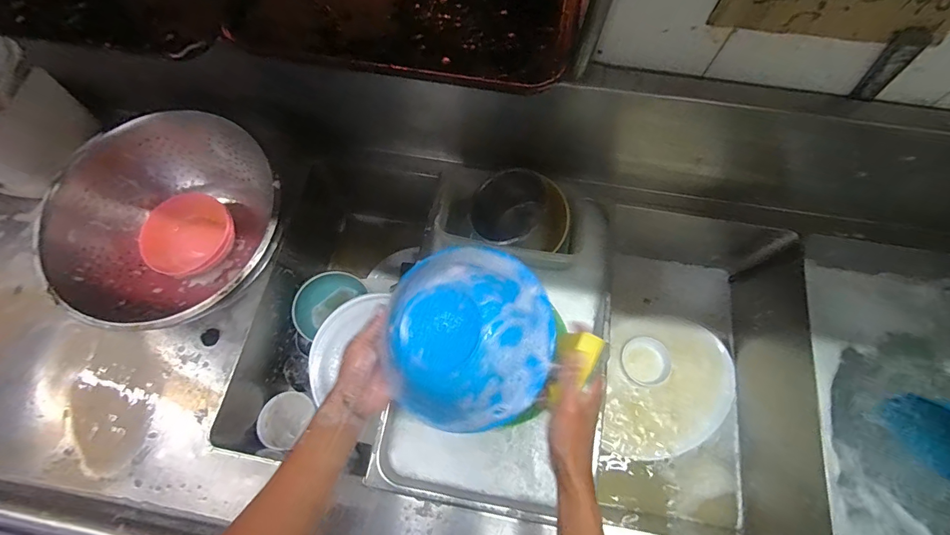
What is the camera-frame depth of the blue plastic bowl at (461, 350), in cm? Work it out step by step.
Edge pixels: (470, 245), (470, 433)
Real span across the line of sight ≈ 21.3 cm
Span in the image = 433 − 245 = 188 px
Focal length ≈ 410 px
Distance = focal length × real span ÷ span in the image = 410 × 21.3 ÷ 188 = 46.5 cm
